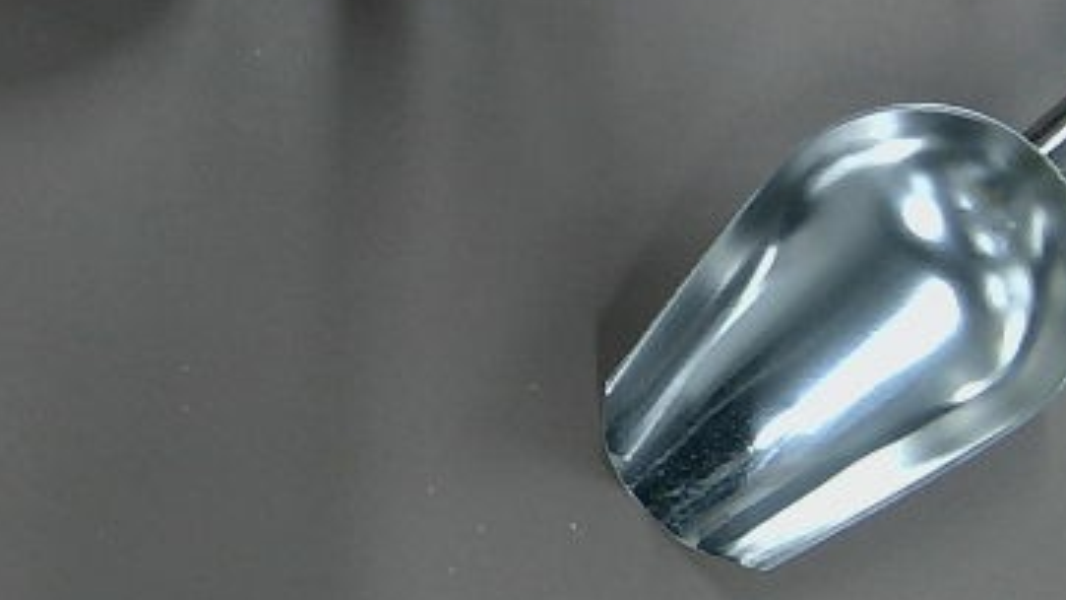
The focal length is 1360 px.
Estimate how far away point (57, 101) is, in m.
0.433
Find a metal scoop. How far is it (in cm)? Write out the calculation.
Location: (893, 308)
Opposite edges: (904, 107), (1062, 384)
Size in the image = sqrt((1062 - 904)^2 + (384 - 107)^2) = 319 px
Physical size: about 8.9 cm
Depth = focal length * physical size / size in the image = 1360 * 8.9 / 319 = 37.9 cm
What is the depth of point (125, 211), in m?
0.426
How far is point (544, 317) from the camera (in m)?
0.420
